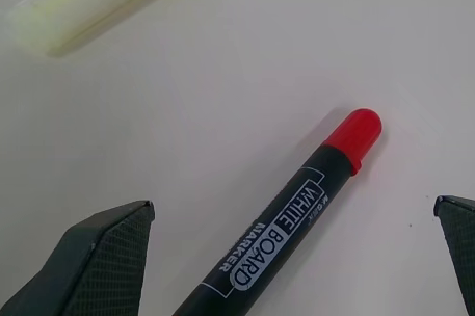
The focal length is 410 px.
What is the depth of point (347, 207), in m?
0.177
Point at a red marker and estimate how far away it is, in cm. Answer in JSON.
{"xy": [214, 309], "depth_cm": 13.9}
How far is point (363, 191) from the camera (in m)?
0.181
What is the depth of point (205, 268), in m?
0.156
